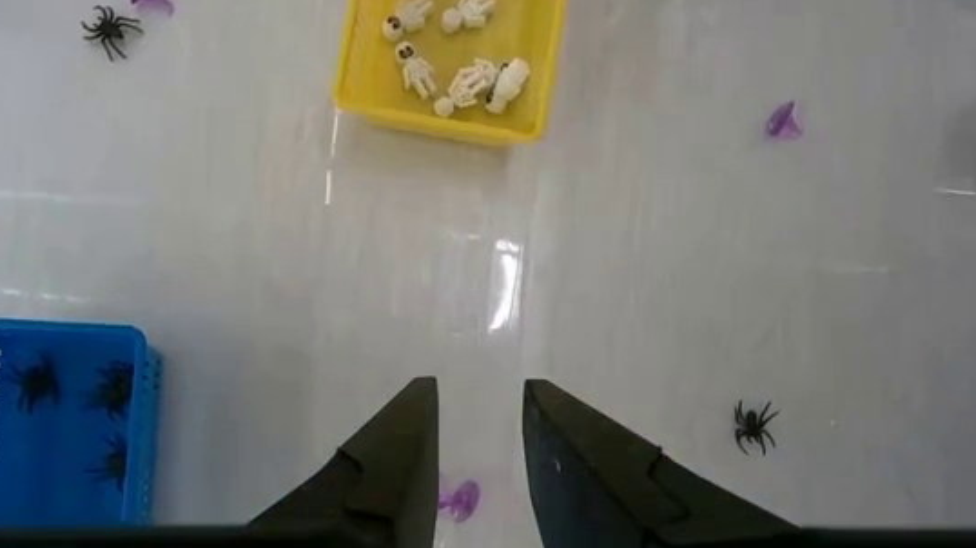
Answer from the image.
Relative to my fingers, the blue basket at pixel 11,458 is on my left.
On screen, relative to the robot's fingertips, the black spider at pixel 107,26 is higher.
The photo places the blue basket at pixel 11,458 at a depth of 33.2cm.
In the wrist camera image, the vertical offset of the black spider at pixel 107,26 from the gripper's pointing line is 9.2cm up.
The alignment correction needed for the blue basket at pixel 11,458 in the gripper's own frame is 24.9cm left and 14.2cm down.
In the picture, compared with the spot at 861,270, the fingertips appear lower.
